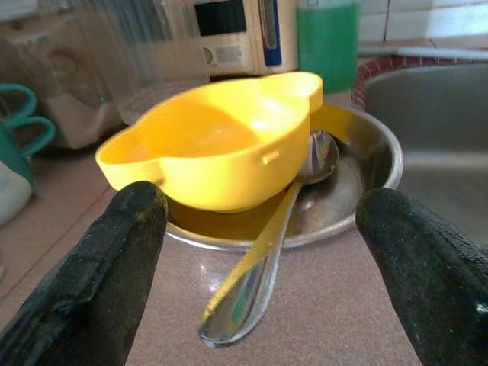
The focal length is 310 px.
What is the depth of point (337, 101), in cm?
30.3
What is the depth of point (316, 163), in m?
0.201
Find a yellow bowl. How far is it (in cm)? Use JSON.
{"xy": [180, 152], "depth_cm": 21.4}
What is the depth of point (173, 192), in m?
0.159
